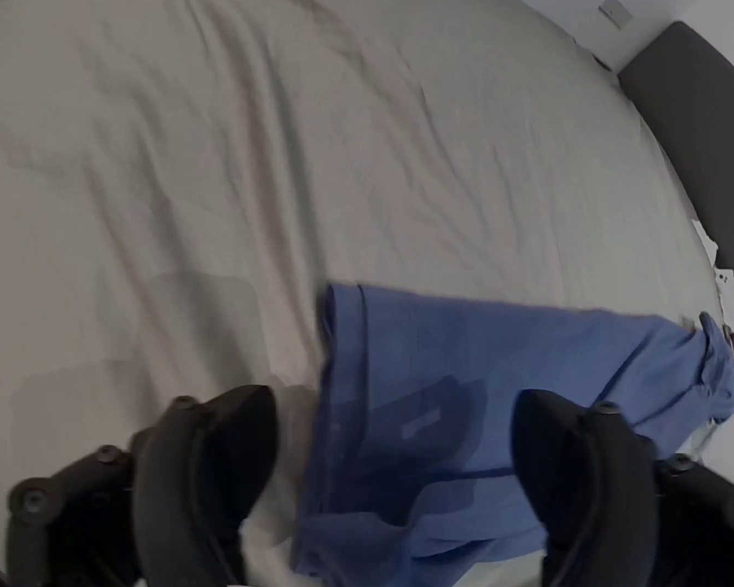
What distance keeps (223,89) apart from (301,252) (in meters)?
0.114

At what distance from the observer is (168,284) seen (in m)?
0.110

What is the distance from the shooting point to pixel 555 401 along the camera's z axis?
8.4 cm

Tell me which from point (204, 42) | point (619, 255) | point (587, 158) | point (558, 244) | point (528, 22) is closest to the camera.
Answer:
point (204, 42)

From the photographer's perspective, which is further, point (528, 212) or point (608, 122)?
point (608, 122)

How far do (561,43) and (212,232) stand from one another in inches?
42.98

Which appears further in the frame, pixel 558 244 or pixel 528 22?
pixel 528 22

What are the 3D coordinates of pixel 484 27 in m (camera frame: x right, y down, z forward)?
(0.181, -0.421, 0.348)

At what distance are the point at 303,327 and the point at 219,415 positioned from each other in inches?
2.16

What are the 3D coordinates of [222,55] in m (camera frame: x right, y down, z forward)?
(-0.101, -0.151, 0.151)

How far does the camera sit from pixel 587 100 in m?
0.428

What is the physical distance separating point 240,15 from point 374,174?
0.188 meters

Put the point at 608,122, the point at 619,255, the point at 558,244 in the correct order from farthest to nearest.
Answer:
the point at 608,122 → the point at 619,255 → the point at 558,244

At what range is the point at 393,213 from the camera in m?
0.160

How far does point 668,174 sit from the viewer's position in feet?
1.899

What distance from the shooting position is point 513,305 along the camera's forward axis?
0.170 metres

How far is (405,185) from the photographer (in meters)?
0.169

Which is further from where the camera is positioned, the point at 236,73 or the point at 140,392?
the point at 236,73

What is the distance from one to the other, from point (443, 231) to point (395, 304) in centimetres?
5.5

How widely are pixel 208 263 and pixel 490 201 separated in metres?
0.173

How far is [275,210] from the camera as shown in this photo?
0.446ft

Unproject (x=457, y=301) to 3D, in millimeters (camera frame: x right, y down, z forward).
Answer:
(47, 5, 157)

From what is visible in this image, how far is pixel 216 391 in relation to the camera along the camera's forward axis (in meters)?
0.106
